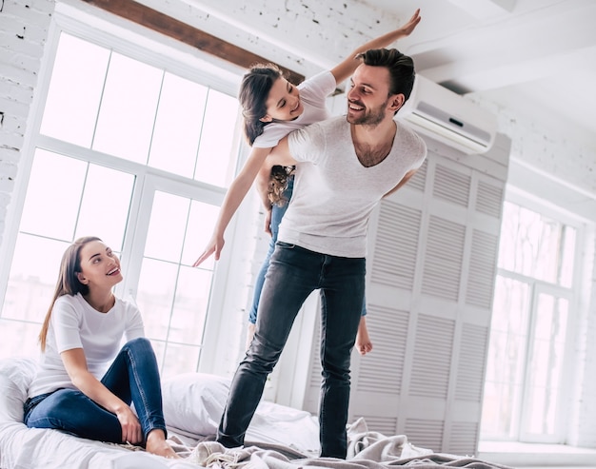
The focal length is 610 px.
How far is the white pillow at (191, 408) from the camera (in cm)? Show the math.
Edges: (162, 390), (229, 390)
True span ≈ 29.8 cm
Span in pixels = 229 − 162 = 67 px
Depth = focal length × true span / span in pixels = 610 × 29.8 / 67 = 271.3 cm
